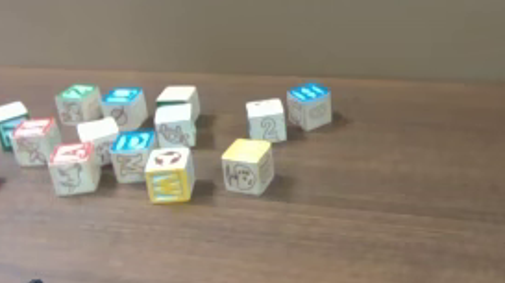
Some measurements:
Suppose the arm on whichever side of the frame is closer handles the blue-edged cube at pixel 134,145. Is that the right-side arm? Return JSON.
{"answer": "no"}
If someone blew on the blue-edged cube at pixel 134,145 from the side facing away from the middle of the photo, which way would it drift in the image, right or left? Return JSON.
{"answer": "right"}
